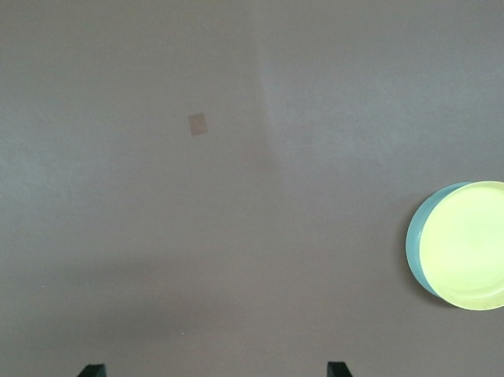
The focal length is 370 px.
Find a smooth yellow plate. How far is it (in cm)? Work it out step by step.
Position in the image: (483, 239)
Endpoints: (482, 181), (482, 309)
Span in the image = 309 - 181 = 128 px
True span ≈ 18.7 cm
Distance = focal length · true span / span in the image = 370 · 18.7 / 128 = 54.1 cm
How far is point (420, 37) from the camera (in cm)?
52.4
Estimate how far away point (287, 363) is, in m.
0.58
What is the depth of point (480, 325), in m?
0.57
